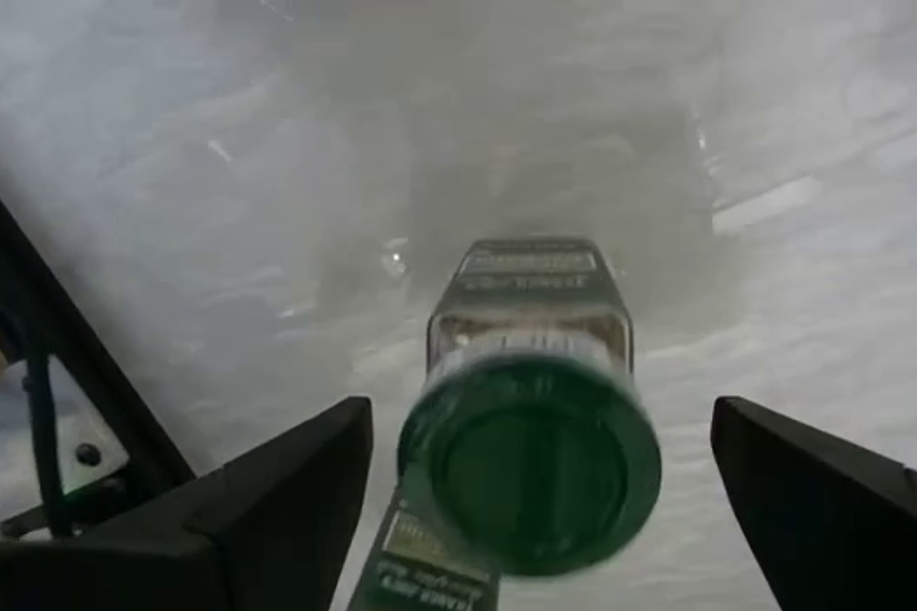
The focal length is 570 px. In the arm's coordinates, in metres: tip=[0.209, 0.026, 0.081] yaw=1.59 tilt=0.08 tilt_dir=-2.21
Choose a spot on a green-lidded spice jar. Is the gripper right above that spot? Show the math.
Green-lidded spice jar: at (532, 463)
Going straight down, the gripper lands at: (545, 419)
Error right in the picture ≈ -0.003 m
Error up in the picture ≈ 0.001 m
Picture right, in the arm's axes = (cos(yaw), sin(yaw)) = (cos(1.59), sin(1.59)) = (-0.019, 1.000)
Picture up, in the arm's axes = (-sin(yaw), cos(yaw)) = (-1.000, -0.019)
Move = error right · picture right + error up · picture up = -0.003 · (-0.019, 1.000) + 0.001 · (-1.000, -0.019) = (-0.001, -0.003) m
New position = tip + move = (0.209, 0.026) + (-0.001, -0.003) = (0.208, 0.023) m
Length of the move = √((-0.001)² + (-0.003)²) = 0.003 m
Lined up (within 0.02 m)? 0.003 < 0.02, so yes
